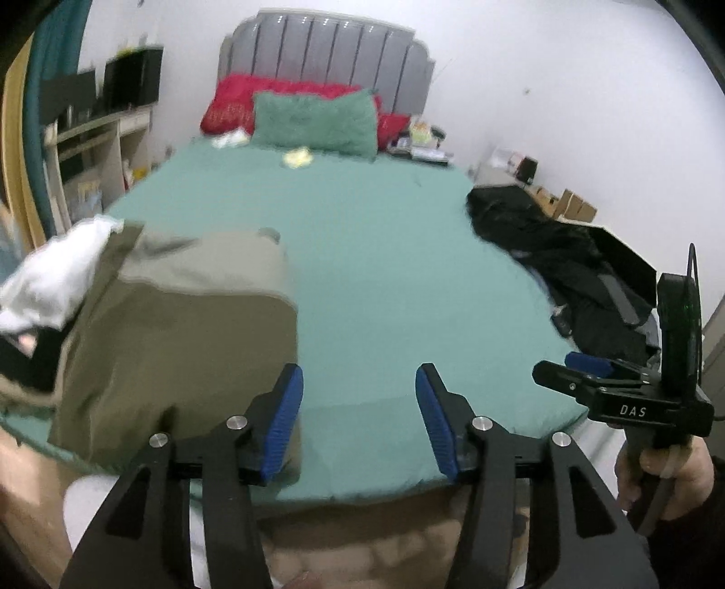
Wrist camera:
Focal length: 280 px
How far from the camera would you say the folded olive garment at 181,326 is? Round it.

0.24 m.

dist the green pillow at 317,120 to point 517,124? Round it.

2.01 m.

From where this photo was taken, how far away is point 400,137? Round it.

1.39 m.

